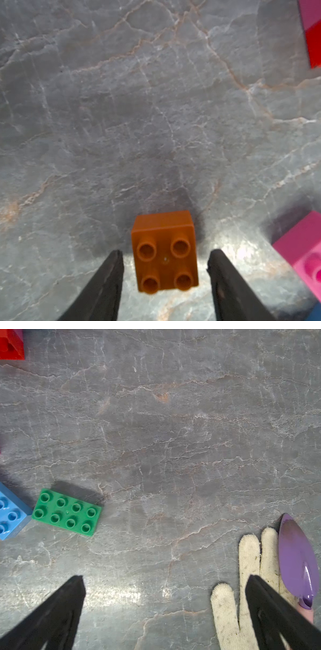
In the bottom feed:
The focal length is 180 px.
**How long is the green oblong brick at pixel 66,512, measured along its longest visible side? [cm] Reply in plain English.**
End to end, the green oblong brick at pixel 66,512 spans about 6.5 cm.

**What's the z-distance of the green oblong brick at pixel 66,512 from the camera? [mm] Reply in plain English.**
In camera coordinates, the green oblong brick at pixel 66,512 has a depth of 191 mm.

